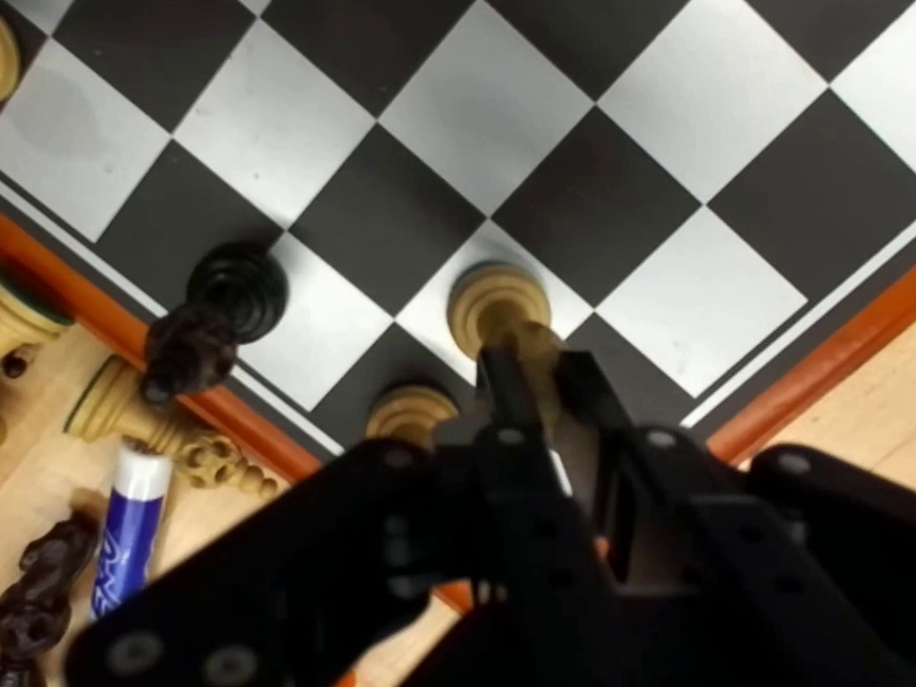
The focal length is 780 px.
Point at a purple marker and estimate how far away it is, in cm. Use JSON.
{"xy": [144, 470], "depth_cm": 25.1}
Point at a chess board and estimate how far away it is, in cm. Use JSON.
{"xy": [693, 120], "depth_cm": 19.7}
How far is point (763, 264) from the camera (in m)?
0.208
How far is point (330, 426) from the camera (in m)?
0.236
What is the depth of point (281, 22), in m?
0.198
